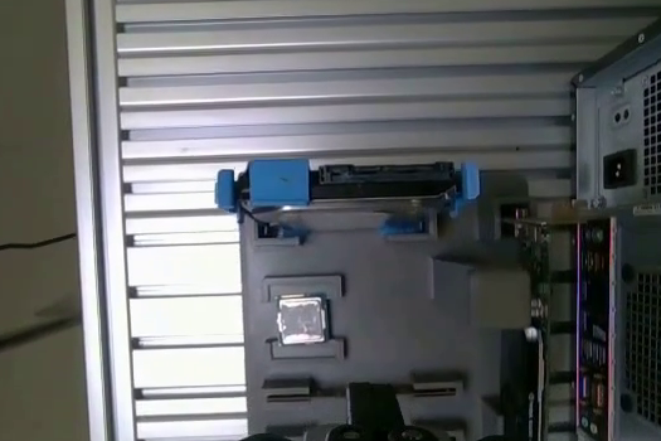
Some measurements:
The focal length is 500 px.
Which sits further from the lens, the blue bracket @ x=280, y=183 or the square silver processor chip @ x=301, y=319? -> square silver processor chip
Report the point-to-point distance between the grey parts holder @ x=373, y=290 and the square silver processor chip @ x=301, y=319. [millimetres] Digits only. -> 57
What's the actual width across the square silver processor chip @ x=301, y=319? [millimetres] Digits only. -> 35
